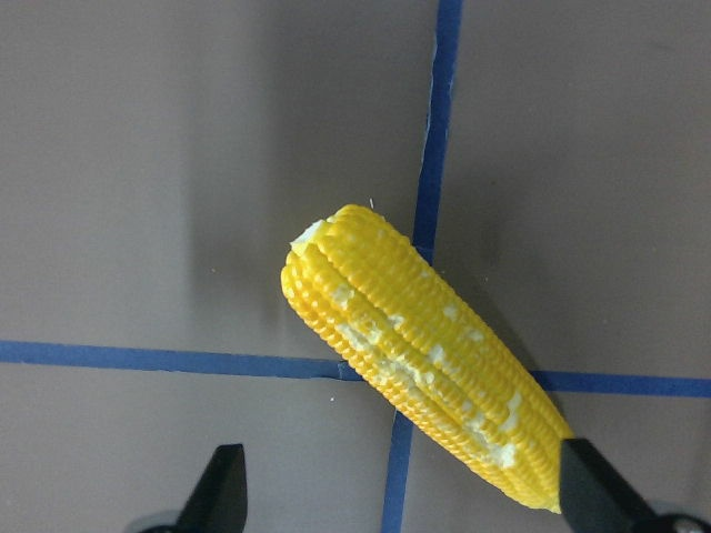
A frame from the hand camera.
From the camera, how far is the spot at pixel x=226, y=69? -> about 8.3 in
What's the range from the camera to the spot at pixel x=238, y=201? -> about 8.7 in
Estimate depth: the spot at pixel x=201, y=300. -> about 9.0 in
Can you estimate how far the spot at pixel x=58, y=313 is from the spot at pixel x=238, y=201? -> about 3.7 in
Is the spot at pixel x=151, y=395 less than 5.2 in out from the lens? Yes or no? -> no
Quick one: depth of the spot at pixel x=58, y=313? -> about 8.9 in
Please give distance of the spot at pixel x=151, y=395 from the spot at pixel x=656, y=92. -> about 10.3 in
